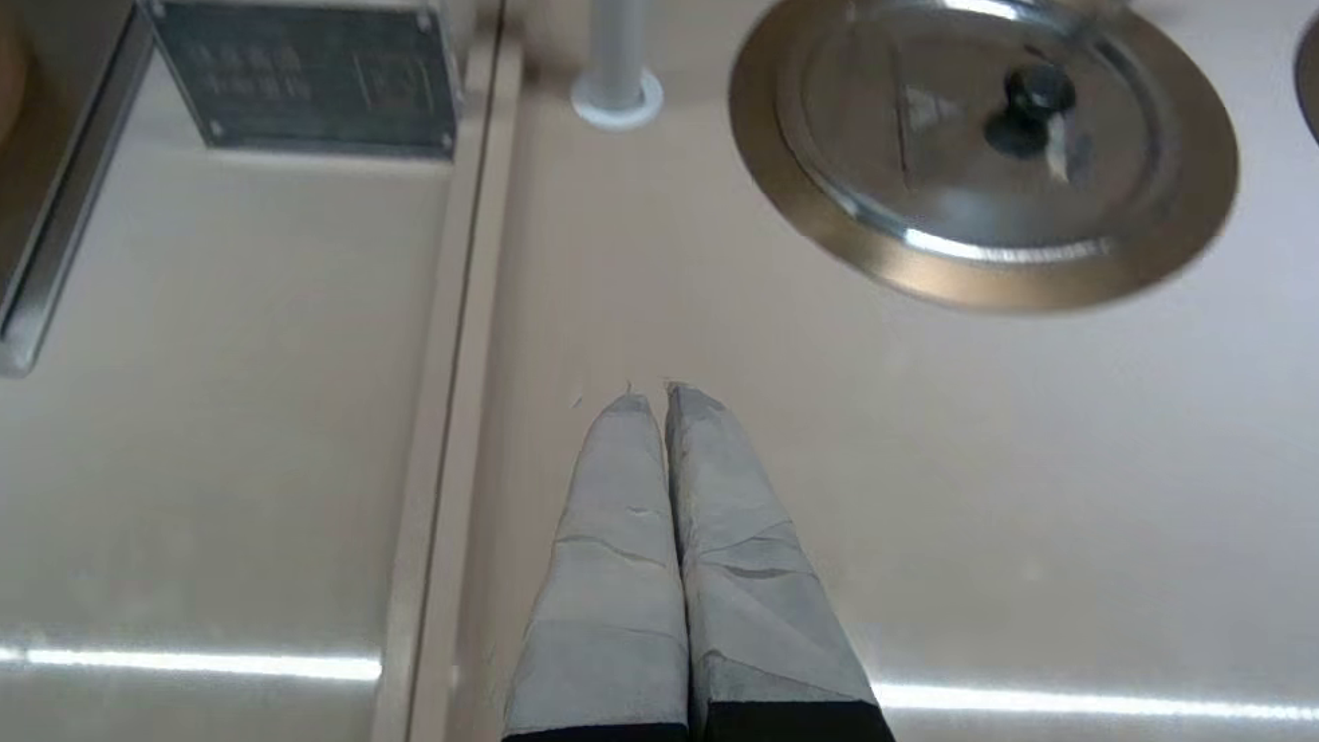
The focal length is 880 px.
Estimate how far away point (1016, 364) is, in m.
0.460
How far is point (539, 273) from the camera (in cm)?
49.4
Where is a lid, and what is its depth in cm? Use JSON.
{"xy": [929, 126], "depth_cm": 53.3}
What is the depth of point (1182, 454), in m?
0.434
